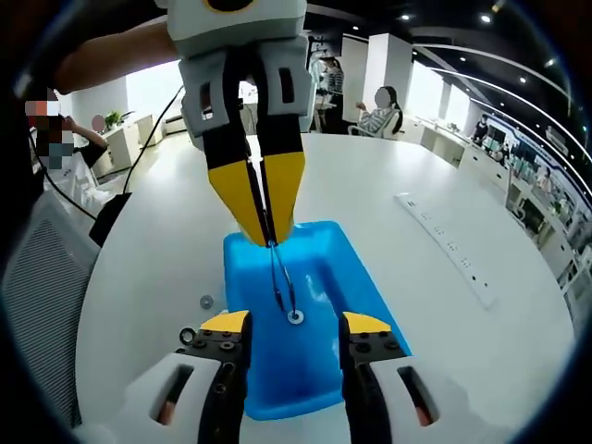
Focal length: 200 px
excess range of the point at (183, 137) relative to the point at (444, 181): 9 ft
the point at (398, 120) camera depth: 5 ft
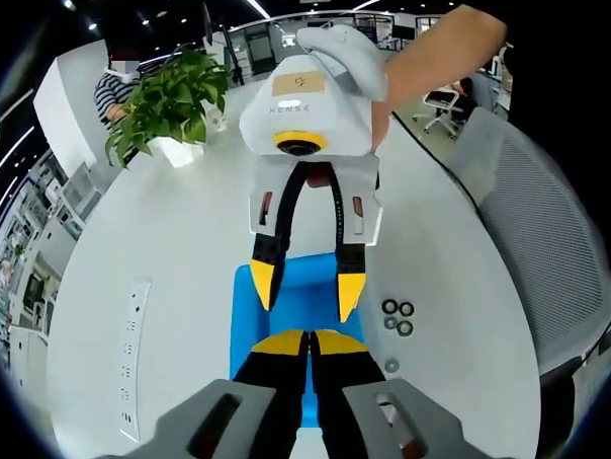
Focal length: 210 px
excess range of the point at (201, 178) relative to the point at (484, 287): 1 ft
